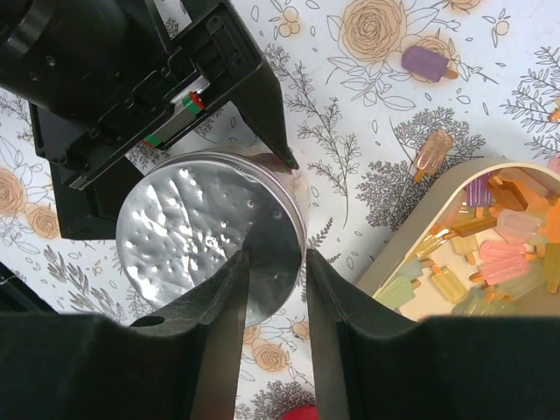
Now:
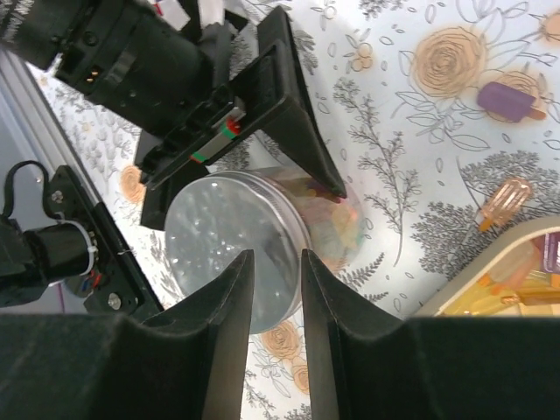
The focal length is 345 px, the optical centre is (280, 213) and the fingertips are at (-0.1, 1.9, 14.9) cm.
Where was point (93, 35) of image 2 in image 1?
out of view
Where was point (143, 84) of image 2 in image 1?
[64, 50]
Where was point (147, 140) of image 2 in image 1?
[61, 127]
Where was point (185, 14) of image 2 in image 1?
out of view
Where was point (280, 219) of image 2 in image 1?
[278, 200]
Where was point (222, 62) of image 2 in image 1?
[159, 23]
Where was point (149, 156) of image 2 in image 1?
[75, 146]
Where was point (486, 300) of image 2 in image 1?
[428, 241]
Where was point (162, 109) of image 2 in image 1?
[90, 84]
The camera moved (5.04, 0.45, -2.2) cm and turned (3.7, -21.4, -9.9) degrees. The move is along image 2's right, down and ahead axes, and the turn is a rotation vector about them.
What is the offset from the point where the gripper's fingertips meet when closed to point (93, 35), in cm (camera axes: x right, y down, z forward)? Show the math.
Match in image 1: out of view, so can't triangulate
Estimated depth ~ 14.9 cm
Right of the camera ~ -8.2 cm
Down from the camera ~ -7.8 cm
Offset = (right, down, depth) - fingertips = (-8.2, -7.8, 14.9) - (-0.1, 1.9, 14.9) = (-8.1, -9.7, 0.0) cm
Would the fingertips close on that exact spot? no
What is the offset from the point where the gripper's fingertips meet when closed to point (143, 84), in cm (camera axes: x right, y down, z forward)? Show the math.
Match in image 1: (64, 50)
Lens distortion: small
With the camera's turn undone = (64, 50) rotated by (-3.7, 21.4, 9.9) degrees = (241, 76)
Shift in x = 241 - 143 = 98 px
Pixels from centre = 241 - 280 = -39 px
Depth = (focal length * move right - pixels from centre * move ahead) / shift = (345 * 5.04 - (-39) * (-2.2)) / 98 = (1738.8 - 85.8) / 98 = 1653 / 98 = 16.9 cm
Right of the camera = (x - centre x) * depth / focal length = (143 - 280) * 16.9 / 345 = -6.7 cm
Down from the camera = (y - centre y) * depth / focal length = (84 - 213) * 16.9 / 345 = -6.3 cm
Offset = (right, down, depth) - fingertips = (-6.7, -6.3, 16.9) - (-0.1, 1.9, 14.9) = (-6.6, -8.2, 2.0) cm
Would the fingertips close on that exact spot? no
